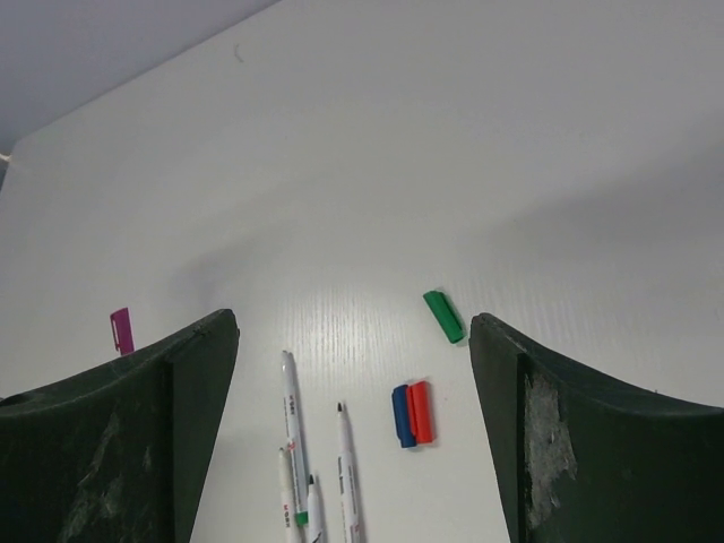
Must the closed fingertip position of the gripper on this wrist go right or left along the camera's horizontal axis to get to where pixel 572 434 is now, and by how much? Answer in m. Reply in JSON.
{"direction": "right", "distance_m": 0.037}

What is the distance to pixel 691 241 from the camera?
273 mm

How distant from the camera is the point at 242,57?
0.54 metres

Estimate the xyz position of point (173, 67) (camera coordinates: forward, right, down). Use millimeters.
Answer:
(600, -268, -273)

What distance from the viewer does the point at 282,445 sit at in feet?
1.14

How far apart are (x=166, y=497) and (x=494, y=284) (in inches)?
10.22

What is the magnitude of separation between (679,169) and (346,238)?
0.808 ft

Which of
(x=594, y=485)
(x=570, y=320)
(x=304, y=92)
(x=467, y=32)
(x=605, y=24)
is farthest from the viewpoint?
(x=304, y=92)

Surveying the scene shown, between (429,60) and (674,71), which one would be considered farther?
(429,60)

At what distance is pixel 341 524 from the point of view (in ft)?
1.01

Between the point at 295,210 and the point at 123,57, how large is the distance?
15.97 inches

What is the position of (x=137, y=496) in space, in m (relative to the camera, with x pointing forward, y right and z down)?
(0.087, -0.046, 0.045)

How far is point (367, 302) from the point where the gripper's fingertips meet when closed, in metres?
0.21

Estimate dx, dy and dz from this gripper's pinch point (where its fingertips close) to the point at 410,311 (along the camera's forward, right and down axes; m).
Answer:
(0.189, 0.033, 0.016)

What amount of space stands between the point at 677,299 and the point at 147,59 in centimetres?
68.1

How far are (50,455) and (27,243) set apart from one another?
27.75 inches

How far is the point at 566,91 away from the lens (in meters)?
0.34

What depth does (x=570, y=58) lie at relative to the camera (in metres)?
0.35

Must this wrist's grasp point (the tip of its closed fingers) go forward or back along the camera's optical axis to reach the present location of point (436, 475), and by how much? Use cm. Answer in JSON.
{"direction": "forward", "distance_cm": 14.3}

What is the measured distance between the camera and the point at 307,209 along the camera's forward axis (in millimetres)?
415

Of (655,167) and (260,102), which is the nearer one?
(655,167)

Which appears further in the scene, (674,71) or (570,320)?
(674,71)

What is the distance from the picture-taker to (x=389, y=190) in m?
0.38

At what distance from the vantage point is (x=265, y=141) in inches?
18.53

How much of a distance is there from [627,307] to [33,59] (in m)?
0.77

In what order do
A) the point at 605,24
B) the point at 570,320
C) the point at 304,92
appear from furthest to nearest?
the point at 304,92 > the point at 605,24 > the point at 570,320

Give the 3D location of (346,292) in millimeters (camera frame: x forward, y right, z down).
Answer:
(368, -20, 20)
